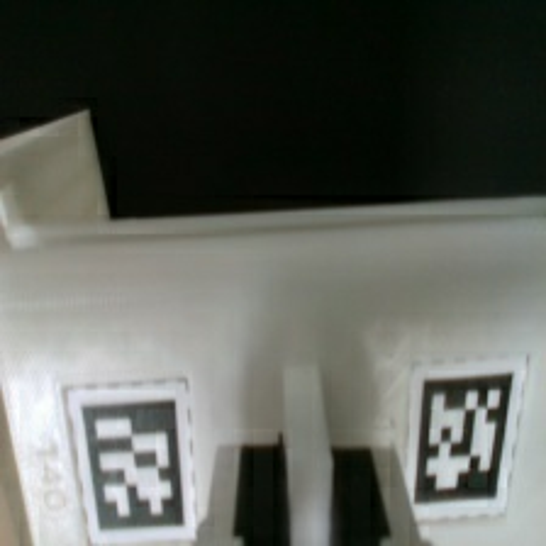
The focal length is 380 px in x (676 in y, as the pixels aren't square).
Along the viewing axis, pixel [369, 162] lies beyond pixel [230, 371] by 5.6 centimeters.
Along the viewing axis, pixel [28, 67] lies beyond pixel [442, 510] by 3.7 centimeters.
Along the viewing axis, pixel [93, 30] lies beyond pixel [364, 262] by 4.8 centimeters.
The Euclidean distance from pixel [369, 162] to pixel [67, 301] measures 9.8 centimeters.
Pixel [67, 301] has a depth from the camera of 7.5 centimeters.
Pixel [364, 262] and pixel [442, 510] are 4.0 centimeters apart.
The straight-line distance between pixel [230, 371] and pixel [93, 30] is 8.6 centimeters.
